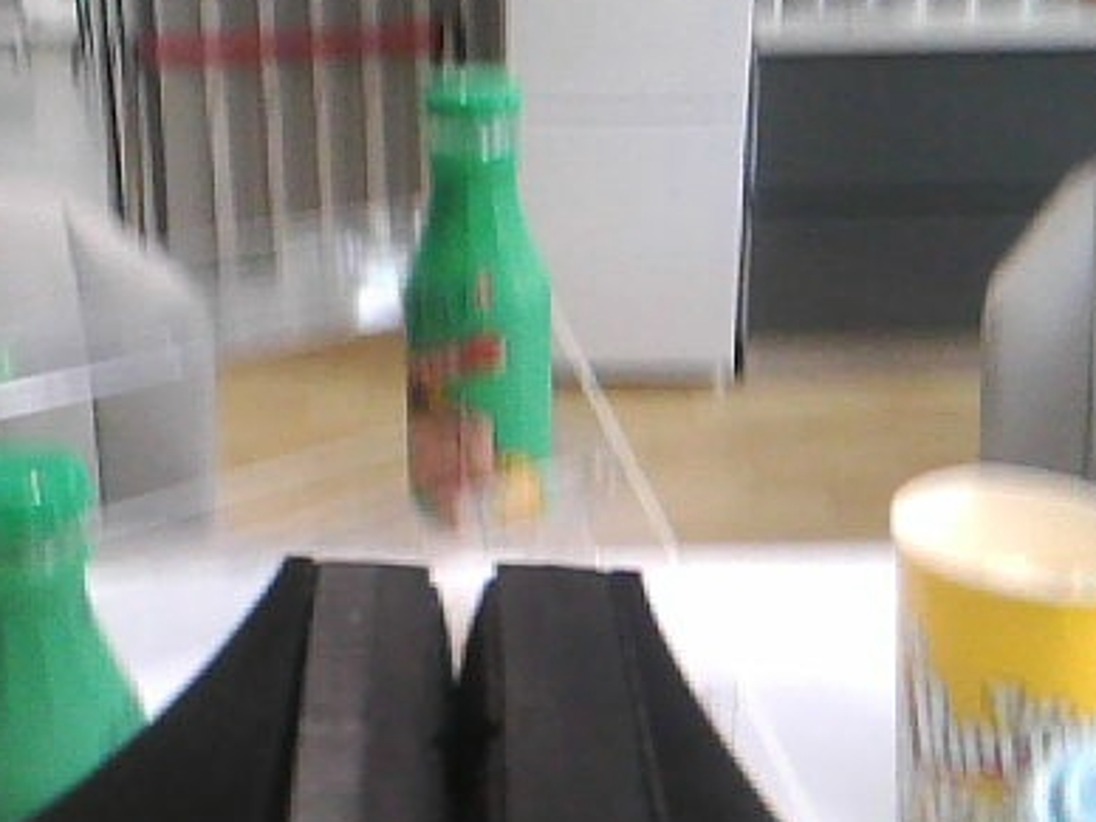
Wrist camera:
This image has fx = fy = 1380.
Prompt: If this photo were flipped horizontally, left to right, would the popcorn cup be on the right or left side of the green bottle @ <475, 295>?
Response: Left

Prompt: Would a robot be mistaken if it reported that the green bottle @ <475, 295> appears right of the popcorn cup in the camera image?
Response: Yes

